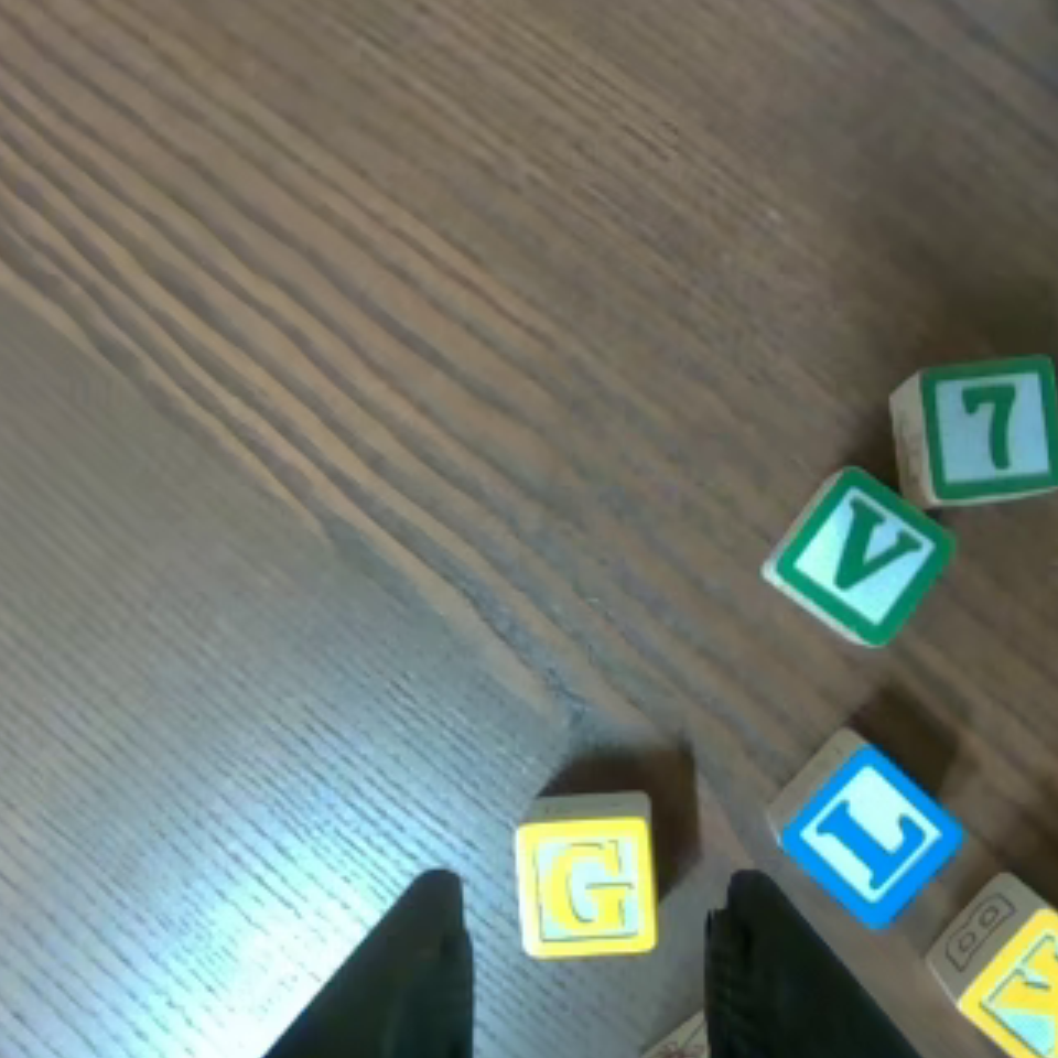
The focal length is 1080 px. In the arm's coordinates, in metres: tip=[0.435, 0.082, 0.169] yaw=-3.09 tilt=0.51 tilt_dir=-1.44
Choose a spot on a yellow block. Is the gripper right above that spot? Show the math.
Yellow block: at (1053, 1000)
Going straight down, the gripper lands at: (606, 724)
Gap right in the image ≈ 0.097 m
Gap up in the image ≈ -0.055 m
Image right, in the arm's axes = (cos(yaw), sin(yaw)) = (cos(-3.09), sin(-3.09)) = (-0.999, -0.052)
Image up, in the arm's axes = (-sin(yaw), cos(yaw)) = (0.052, -0.999)
Move = gap right × image right + gap up × image up = 0.097 × (-0.999, -0.052) + (-0.055) × (0.052, -0.999) = (-0.100, 0.050) m
New position = tip + move = (0.435, 0.082) + (-0.100, 0.050) = (0.335, 0.132) m
Length of the move = √((-0.100)² + 0.050²) = 0.112 m
Lined up (within 0.02 m)? 0.112 ≥ 0.02, so no
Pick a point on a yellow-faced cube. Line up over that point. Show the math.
Yellow-faced cube: at (583, 844)
Going straight down, the gripper lands at: (606, 724)
Gap right in the image ≈ -0.005 m
Gap up in the image ≈ -0.024 m
Image right, in the arm's axes = (cos(yaw), sin(yaw)) = (cos(-3.09), sin(-3.09)) = (-0.999, -0.052)
Image up, in the arm's axes = (-sin(yaw), cos(yaw)) = (0.052, -0.999)
Move = gap right × image right + gap up × image up = -0.005 × (-0.999, -0.052) + (-0.024) × (0.052, -0.999) = (0.004, 0.024) m
New position = tip + move = (0.435, 0.082) + (0.004, 0.024) = (0.439, 0.106) m
Length of the move = √(0.004² + 0.024²) = 0.024 m
Lined up before moving (within 0.02 m)? 0.024 ≥ 0.02, so no
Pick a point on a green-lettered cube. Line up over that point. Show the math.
Green-lettered cube: at (854, 567)
Going straight down, the gripper lands at: (606, 724)
Gap right in the image ≈ 0.055 m
Gap up in the image ≈ 0.039 m
Image right, in the arm's axes = (cos(yaw), sin(yaw)) = (cos(-3.09), sin(-3.09)) = (-0.999, -0.052)
Image up, in the arm's axes = (-sin(yaw), cos(yaw)) = (0.052, -0.999)
Move = gap right × image right + gap up × image up = 0.055 × (-0.999, -0.052) + 0.039 × (0.052, -0.999) = (-0.053, -0.042) m
New position = tip + move = (0.435, 0.082) + (-0.053, -0.042) = (0.382, 0.040) m
Length of the move = √((-0.053)² + (-0.042)²) = 0.068 m
Lined up before moving (within 0.02 m)? 0.068 ≥ 0.02, so no
